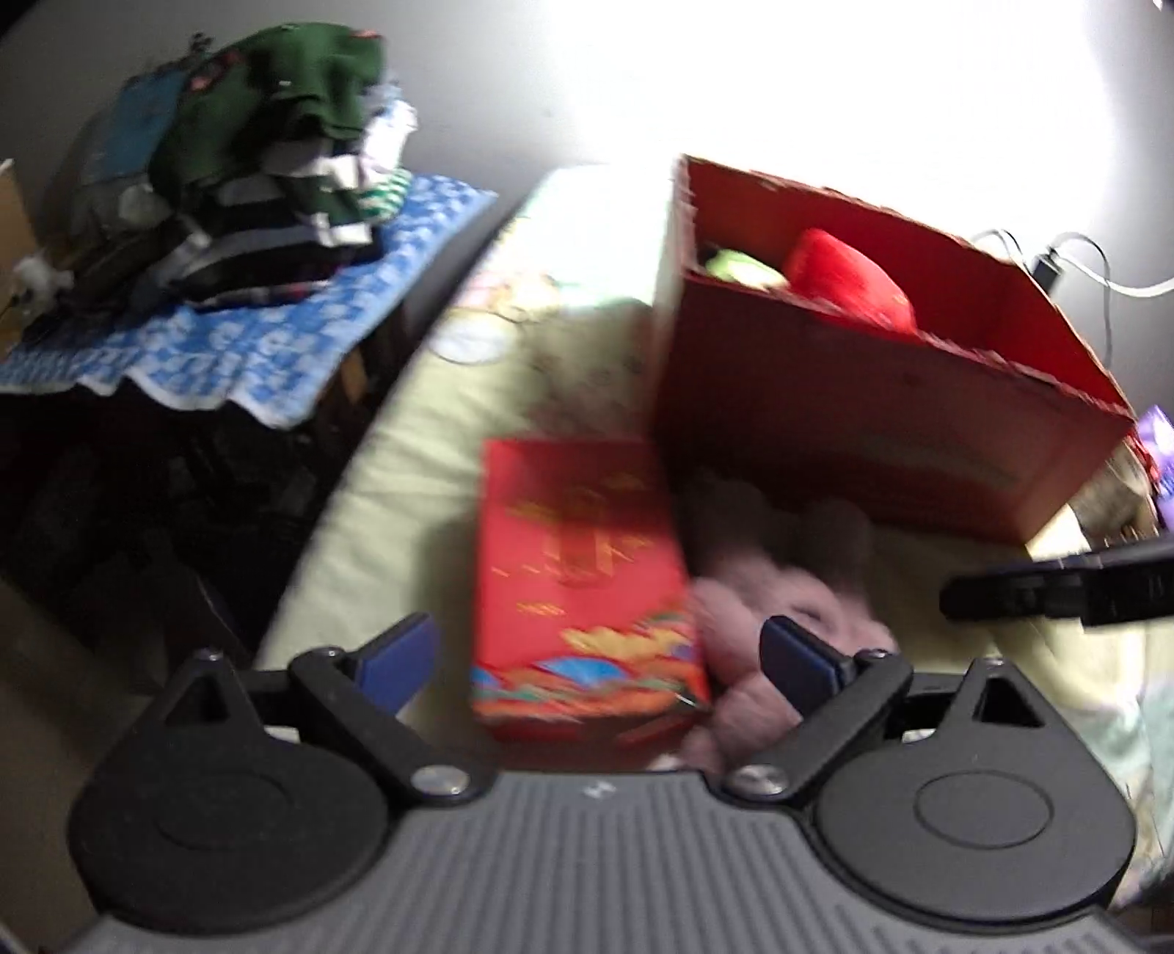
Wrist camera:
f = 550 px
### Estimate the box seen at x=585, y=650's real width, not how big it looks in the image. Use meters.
0.082 m.

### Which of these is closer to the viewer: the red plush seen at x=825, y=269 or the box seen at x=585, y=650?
The box.

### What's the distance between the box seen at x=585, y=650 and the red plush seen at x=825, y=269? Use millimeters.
259 mm.

